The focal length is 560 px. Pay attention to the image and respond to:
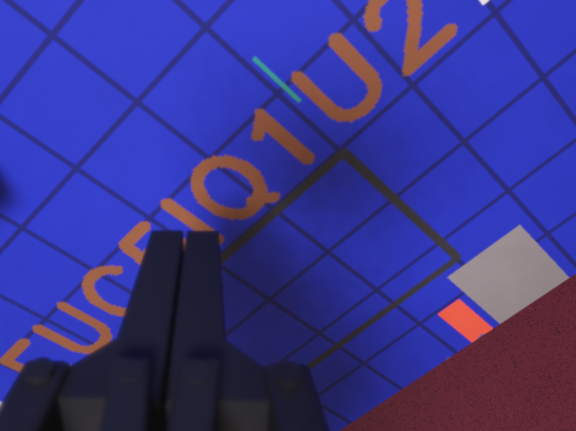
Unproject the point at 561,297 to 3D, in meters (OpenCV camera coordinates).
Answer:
(0.250, 0.075, 0.558)

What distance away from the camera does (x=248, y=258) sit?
22.7 cm

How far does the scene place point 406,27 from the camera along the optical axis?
7.28 inches

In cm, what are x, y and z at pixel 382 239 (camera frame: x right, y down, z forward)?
(3.8, 1.0, 23.6)

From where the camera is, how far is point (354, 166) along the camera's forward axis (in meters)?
0.212

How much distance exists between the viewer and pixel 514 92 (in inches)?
8.19

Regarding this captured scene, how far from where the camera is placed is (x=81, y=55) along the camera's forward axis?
166 millimetres

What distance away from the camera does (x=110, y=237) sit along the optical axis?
0.207 metres

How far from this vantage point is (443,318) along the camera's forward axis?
271 millimetres

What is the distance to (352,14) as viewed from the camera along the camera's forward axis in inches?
7.02

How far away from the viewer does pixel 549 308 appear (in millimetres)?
559

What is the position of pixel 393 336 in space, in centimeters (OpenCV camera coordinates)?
(4.8, 5.6, 27.1)
